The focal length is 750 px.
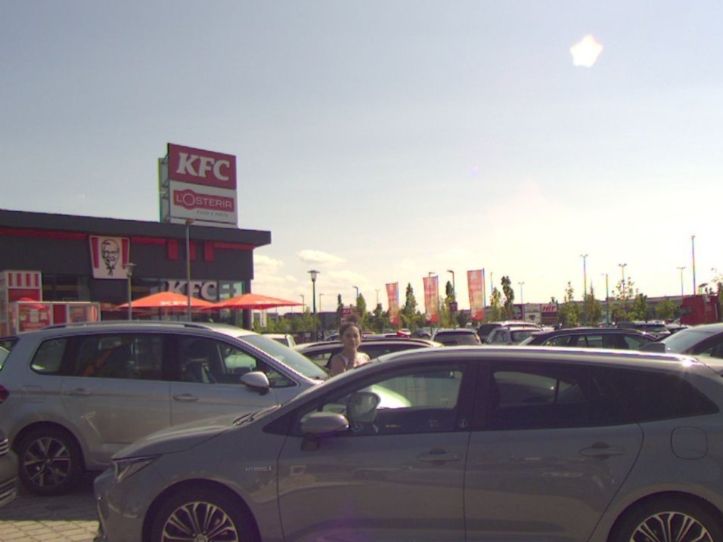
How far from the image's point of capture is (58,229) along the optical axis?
3444 centimetres

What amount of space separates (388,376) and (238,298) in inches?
1240

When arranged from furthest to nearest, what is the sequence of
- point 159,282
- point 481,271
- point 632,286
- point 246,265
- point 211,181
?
point 211,181 > point 481,271 > point 632,286 > point 246,265 > point 159,282

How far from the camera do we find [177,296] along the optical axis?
33.5 metres

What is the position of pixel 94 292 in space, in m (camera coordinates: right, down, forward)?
(-12.71, 1.03, 36.12)

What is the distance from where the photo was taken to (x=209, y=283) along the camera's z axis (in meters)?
39.7

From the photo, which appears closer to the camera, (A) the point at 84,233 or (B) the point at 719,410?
(B) the point at 719,410

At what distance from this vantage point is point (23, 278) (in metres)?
28.9

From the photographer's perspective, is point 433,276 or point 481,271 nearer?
point 481,271

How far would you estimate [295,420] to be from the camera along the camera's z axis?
4446 millimetres

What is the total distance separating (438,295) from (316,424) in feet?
213

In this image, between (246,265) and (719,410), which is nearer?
(719,410)

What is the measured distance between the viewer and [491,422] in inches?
170

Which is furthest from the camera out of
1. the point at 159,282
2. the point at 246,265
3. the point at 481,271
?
the point at 481,271

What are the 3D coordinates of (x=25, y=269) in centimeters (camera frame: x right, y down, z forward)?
(-1508, -3, 3411)

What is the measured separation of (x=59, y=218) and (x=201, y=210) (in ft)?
140

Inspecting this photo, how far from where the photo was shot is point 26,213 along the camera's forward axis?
1298 inches

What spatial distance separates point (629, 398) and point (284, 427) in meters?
2.02

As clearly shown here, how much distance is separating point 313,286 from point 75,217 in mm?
11130

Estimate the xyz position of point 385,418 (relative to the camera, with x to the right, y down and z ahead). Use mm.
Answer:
(182, 1103, 5751)

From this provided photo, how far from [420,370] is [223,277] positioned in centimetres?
3659

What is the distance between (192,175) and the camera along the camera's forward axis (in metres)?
75.9

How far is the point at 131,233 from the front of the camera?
36595 millimetres
